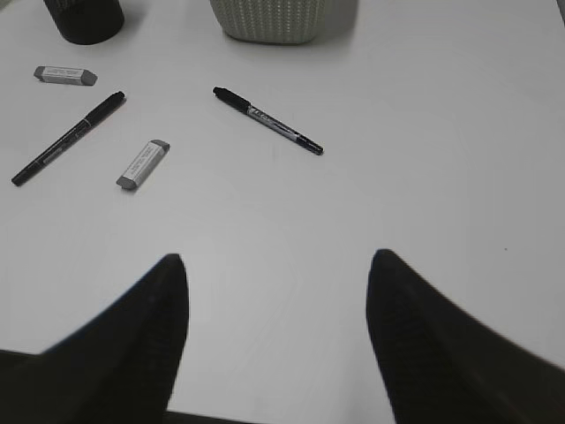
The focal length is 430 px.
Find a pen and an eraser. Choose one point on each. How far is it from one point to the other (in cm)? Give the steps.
Pen: at (224, 94), depth: about 45.8 cm
Eraser: at (48, 74), depth: about 47.4 cm
Offset in the image plane: about 19.4 cm
Depth offset = 47.4 - 45.8 = 1.6 cm
Straight-line distance = sqrt(offset in the image plane^2 + depth offset^2) = sqrt(19.4^2 + 1.6^2) = 19.5 cm
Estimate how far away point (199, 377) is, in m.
0.32
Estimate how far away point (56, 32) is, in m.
0.52
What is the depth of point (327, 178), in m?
0.41
